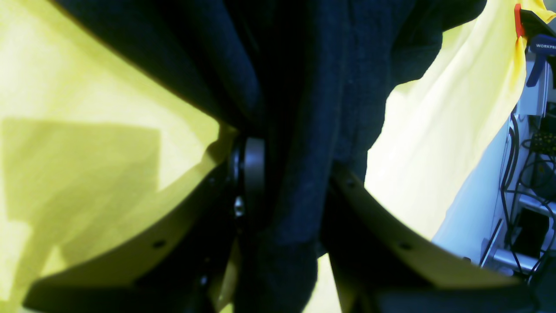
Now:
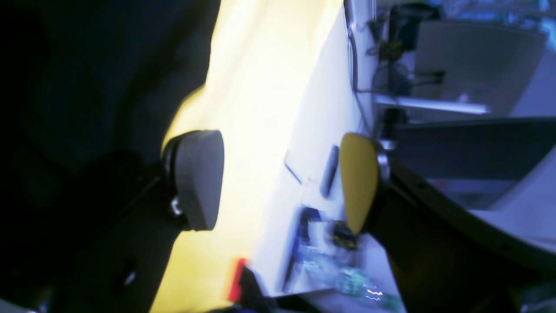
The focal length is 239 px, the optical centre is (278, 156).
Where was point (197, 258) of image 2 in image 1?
out of view
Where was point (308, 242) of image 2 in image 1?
out of view
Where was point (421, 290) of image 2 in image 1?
on the gripper
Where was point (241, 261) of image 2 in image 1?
out of view
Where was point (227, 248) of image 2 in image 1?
out of view
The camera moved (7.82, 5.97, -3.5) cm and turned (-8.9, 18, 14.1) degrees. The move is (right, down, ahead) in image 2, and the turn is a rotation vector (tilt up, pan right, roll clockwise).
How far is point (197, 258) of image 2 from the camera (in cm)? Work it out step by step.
In image 1: out of view, so can't triangulate
Estimated depth ≈ 27.3 cm
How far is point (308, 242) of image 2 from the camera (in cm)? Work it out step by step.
In image 1: out of view, so can't triangulate
Estimated depth ≈ 53.0 cm
